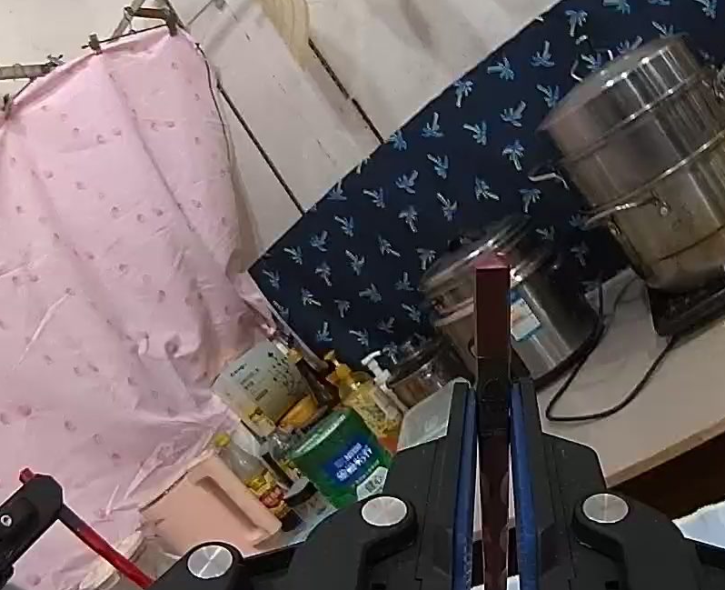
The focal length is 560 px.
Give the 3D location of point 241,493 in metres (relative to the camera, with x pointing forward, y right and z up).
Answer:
(0.764, -0.184, -0.280)

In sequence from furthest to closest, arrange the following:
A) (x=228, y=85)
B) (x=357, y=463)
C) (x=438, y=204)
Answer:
(x=228, y=85) > (x=438, y=204) > (x=357, y=463)

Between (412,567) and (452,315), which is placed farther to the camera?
(452,315)

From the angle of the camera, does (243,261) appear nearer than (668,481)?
No

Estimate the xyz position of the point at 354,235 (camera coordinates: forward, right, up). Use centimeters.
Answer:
(126.7, -1.8, 13.4)

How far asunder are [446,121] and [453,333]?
43.6 cm

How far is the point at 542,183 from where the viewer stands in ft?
3.458

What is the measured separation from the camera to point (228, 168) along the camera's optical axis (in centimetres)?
141.8

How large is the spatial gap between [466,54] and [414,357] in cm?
66.4

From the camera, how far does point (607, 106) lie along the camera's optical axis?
63.3 centimetres

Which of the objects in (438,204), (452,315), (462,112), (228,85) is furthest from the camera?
(228,85)

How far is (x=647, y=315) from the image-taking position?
0.846m

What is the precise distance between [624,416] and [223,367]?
927 mm

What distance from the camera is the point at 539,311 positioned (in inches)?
34.38

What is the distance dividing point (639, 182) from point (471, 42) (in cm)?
63.3

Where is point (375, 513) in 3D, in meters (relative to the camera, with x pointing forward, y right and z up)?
(0.076, 0.001, -0.031)

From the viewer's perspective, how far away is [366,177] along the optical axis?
3.947ft

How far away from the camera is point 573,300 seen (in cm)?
90.4

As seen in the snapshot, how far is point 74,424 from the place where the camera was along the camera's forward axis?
876mm

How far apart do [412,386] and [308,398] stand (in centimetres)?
27.7

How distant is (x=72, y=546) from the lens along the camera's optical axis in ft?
2.478

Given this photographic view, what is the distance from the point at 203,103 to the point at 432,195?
0.670 m

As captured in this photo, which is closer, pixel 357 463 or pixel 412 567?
pixel 412 567
